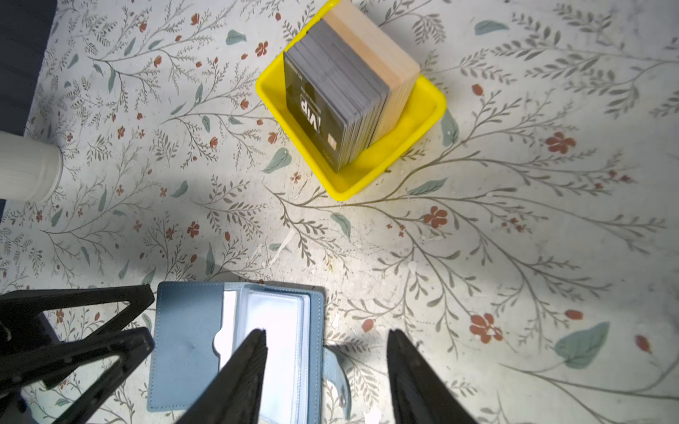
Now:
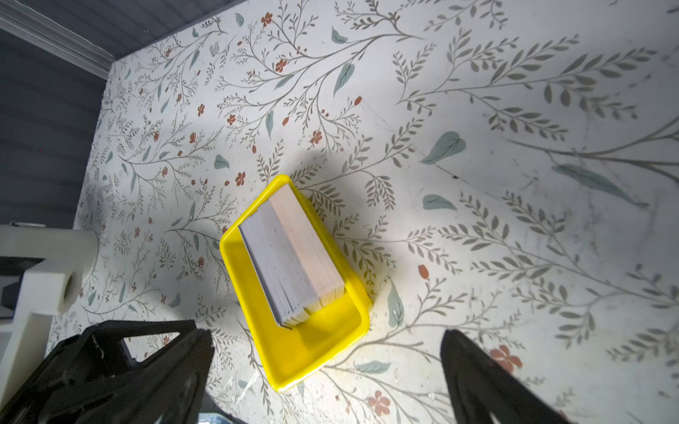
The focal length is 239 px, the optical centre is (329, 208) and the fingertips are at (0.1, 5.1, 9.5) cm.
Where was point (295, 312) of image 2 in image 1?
[363, 112]
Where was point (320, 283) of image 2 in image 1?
[391, 75]
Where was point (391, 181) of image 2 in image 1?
[440, 17]
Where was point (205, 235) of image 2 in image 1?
[218, 114]
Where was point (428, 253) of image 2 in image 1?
[481, 72]
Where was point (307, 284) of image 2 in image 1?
[376, 81]
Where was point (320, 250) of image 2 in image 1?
[390, 45]
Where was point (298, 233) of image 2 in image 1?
[362, 38]
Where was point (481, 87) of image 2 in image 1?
out of view
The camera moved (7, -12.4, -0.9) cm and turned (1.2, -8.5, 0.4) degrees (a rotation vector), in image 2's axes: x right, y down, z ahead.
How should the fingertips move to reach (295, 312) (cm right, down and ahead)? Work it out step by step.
Same point in image 1: (363, 112)
Lens distortion: small
With the camera's turn undone = (363, 112) rotated by (-1.2, 8.5, -0.4) degrees = (399, 114)
Disparity in y = 114 - 312 = -198 px
Pixels from centre = 114 - 208 = -94 px
Depth = (focal length * move down - pixels from centre * move ahead) / disparity = (239 * (-12.4) - (-94) * (-0.9)) / (-198) = (-2963.6 - 84.6) / (-198) = -3048.2 / (-198) = 15.4 cm
Right of the camera: about -2.2 cm
Down from the camera: about 6.3 cm
From the fingertips = (right, down, depth) - fingertips = (-2.2, 6.3, 15.4) - (0.1, 5.1, 9.5) = (-2.3, 1.2, 5.9) cm
Between the fingers? no
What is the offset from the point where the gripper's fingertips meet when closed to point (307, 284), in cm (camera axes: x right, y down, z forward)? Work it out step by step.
Same point in image 1: (376, 81)
Lens distortion: small
With the camera's turn undone = (376, 81) rotated by (-1.2, 8.5, -0.4) degrees = (413, 82)
Disparity in y = 82 - 284 = -202 px
Pixels from centre = 82 - 208 = -126 px
Depth = (focal length * move down - pixels from centre * move ahead) / disparity = (239 * (-12.4) - (-126) * (-0.9)) / (-202) = (-2963.6 - 113.4) / (-202) = -3077 / (-202) = 15.2 cm
Right of the camera: about -1.4 cm
Down from the camera: about 4.5 cm
From the fingertips = (right, down, depth) - fingertips = (-1.4, 4.5, 15.2) - (0.1, 5.1, 9.5) = (-1.5, -0.6, 5.7) cm
Between the fingers? no
